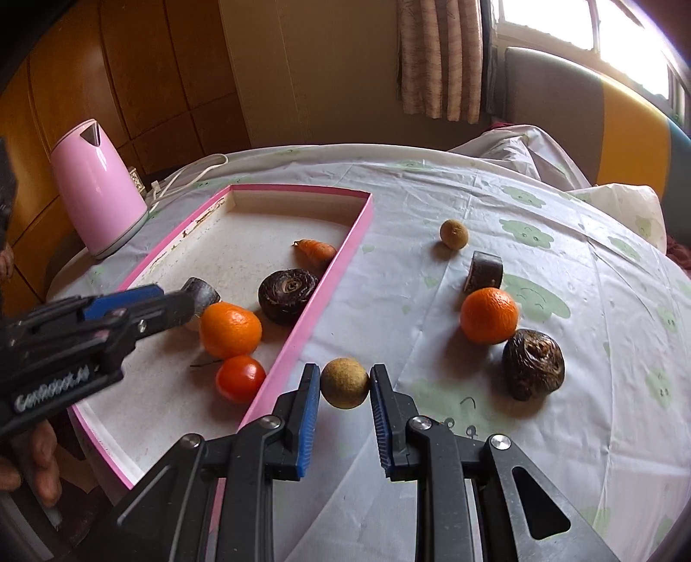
(1) The surface at 521,153 is how far from the camera?
Solution: Approximately 42.8 centimetres.
(2) Determine whether the surface at 156,193 or the surface at 493,250 is closer to the camera.
Solution: The nearer one is the surface at 493,250.
(3) What's the z-distance of the surface at 312,113 from the camera?
Solution: I'd say 115.1 centimetres.
(4) Is the distance from the camera to the surface at 287,115 greater than the distance to the surface at 164,405? True or false?
Solution: true
(5) What distance is the surface at 484,374 from the camera at?
Solution: Maybe 14.6 centimetres.
(6) Based on this photo, what's the distance between the surface at 521,153 and the surface at 484,374?
Solution: Best guess: 56.7 centimetres.
